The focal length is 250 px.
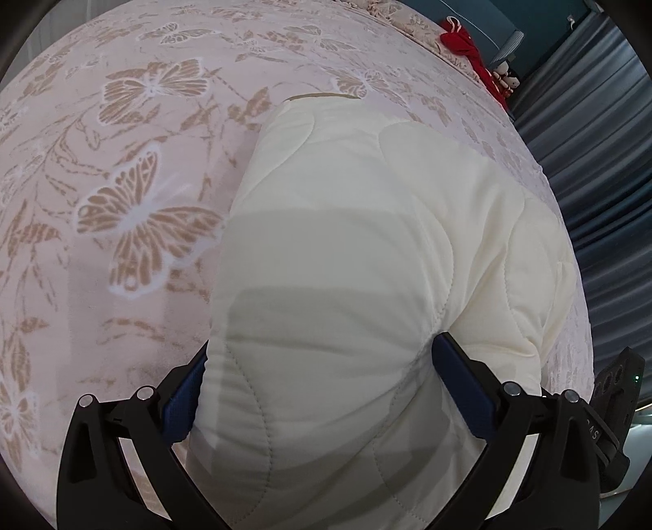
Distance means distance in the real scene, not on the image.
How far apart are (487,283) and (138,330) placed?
191 mm

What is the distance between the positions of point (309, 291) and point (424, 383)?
0.228 ft

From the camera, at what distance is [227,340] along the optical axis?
0.287 ft

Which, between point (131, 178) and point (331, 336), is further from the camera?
point (131, 178)

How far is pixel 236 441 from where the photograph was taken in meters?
0.07

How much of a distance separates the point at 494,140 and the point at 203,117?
671mm

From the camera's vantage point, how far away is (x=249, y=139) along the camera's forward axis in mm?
174

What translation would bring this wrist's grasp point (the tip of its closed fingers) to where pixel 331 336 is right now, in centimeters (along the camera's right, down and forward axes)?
(0.2, -0.8, -3.8)

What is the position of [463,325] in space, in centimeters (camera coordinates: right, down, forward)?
(7.2, 3.2, 11.5)

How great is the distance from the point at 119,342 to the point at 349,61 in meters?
0.46

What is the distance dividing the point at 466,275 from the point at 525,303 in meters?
0.05

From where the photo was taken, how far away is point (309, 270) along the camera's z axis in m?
0.10

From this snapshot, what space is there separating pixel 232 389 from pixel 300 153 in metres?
0.11

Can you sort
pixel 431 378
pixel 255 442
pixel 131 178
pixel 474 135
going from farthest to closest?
pixel 474 135 > pixel 131 178 > pixel 431 378 > pixel 255 442

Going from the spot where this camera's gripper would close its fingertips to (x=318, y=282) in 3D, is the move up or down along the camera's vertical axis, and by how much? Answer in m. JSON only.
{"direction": "up", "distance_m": 0.028}

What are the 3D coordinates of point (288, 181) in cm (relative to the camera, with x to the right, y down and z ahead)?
(-1.7, -3.8, 11.0)

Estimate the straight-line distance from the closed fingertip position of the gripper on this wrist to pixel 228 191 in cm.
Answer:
10.7

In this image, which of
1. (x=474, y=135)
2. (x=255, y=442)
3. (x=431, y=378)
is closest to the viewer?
(x=255, y=442)

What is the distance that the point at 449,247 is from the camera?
0.401ft

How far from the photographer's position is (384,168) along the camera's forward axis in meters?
0.13

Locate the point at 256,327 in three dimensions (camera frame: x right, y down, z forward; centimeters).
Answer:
(-2.6, 2.3, 8.9)

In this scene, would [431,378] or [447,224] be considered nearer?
[431,378]

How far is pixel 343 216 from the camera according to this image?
4.23 inches

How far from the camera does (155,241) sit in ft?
0.40

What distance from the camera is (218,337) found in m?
0.09

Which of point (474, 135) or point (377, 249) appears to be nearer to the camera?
point (377, 249)

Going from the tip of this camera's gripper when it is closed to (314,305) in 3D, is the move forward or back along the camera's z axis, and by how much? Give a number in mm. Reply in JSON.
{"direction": "back", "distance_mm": 37}
